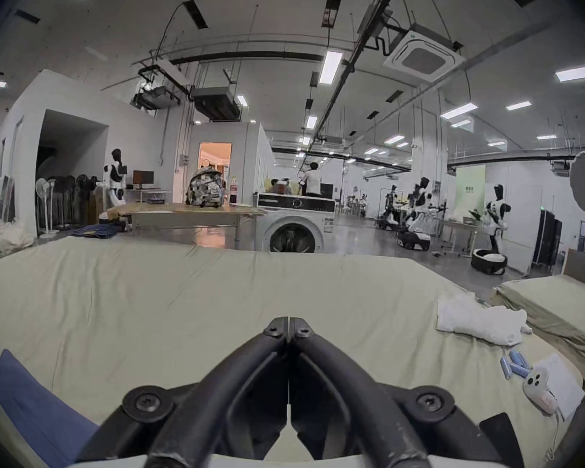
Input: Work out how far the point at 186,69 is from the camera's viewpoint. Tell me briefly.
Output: Approximately 439cm.
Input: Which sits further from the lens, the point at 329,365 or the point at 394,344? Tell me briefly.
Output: I'd go with the point at 394,344.
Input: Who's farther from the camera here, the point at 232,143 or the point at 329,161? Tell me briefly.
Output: It would be the point at 329,161.
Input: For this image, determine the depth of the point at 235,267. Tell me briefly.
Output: The depth is 75cm.
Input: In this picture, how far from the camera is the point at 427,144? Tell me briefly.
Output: The point at 427,144 sits about 534cm away.
